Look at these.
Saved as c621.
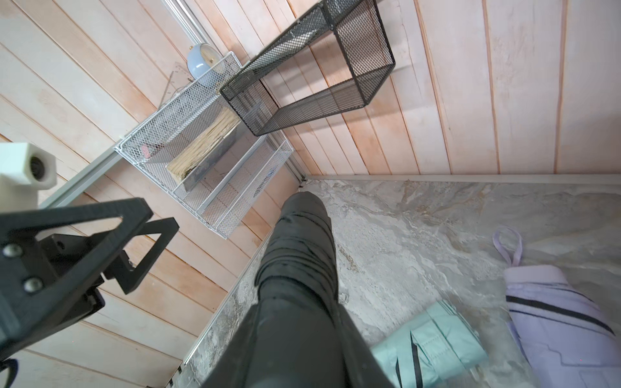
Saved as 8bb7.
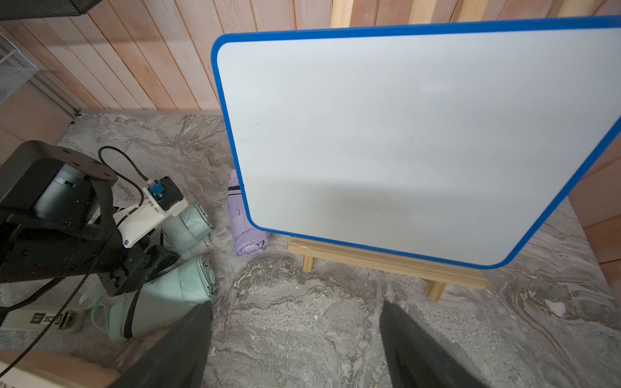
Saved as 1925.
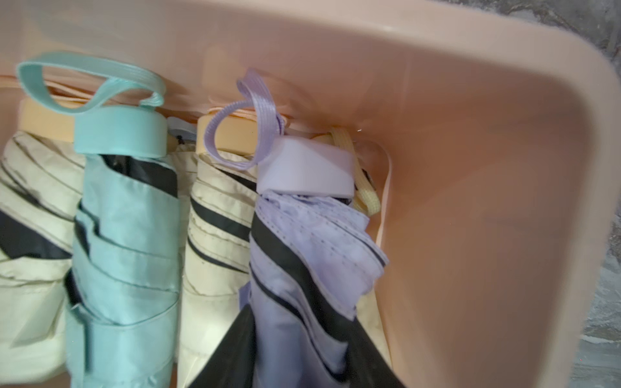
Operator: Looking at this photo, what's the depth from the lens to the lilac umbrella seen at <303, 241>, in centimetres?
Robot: About 7.4 cm
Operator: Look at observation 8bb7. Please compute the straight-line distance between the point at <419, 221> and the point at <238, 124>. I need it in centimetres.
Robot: About 21.5 cm
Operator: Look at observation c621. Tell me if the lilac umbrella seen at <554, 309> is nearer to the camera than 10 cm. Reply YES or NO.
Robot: NO
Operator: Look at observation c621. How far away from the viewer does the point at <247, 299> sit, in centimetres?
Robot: About 57.2 cm
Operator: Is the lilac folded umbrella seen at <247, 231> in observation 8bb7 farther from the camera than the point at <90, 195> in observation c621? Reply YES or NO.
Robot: NO
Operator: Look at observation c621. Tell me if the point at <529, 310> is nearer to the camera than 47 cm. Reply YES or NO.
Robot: YES
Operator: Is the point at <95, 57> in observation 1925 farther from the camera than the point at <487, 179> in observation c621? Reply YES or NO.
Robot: NO
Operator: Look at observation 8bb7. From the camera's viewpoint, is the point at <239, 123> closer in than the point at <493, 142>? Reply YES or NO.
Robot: NO
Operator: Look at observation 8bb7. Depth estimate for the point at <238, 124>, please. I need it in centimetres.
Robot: About 22.4 cm
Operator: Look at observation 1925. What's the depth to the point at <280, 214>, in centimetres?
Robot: About 7.6 cm
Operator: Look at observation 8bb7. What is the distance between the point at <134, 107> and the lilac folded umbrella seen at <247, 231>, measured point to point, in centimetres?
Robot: About 59.5 cm
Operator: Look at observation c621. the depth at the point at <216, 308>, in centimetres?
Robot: About 65.2 cm
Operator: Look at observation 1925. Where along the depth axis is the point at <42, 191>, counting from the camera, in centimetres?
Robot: About 11.5 cm
